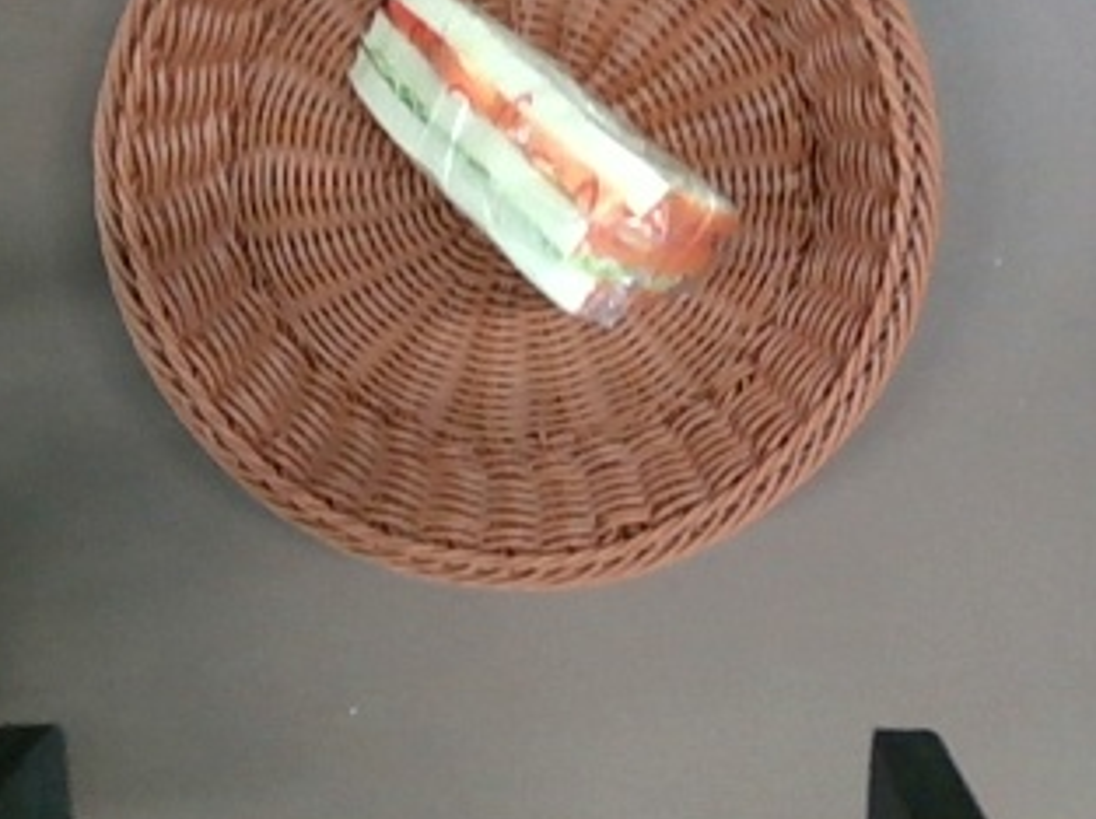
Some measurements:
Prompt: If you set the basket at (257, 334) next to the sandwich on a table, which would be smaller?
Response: the sandwich

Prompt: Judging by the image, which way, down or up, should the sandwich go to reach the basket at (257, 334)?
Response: down

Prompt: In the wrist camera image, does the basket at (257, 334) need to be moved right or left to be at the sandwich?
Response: right

